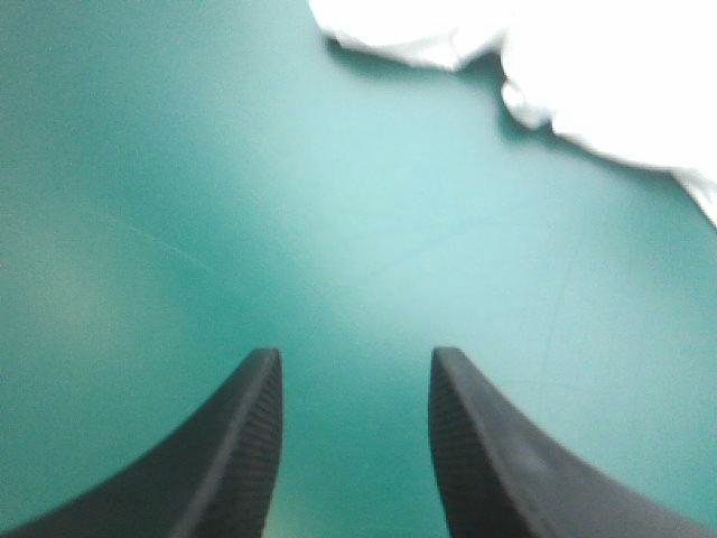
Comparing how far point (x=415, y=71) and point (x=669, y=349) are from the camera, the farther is point (x=415, y=71).
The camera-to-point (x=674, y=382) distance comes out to 31 cm.
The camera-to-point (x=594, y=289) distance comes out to 32 cm.
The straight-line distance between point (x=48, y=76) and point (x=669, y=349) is 44 cm.
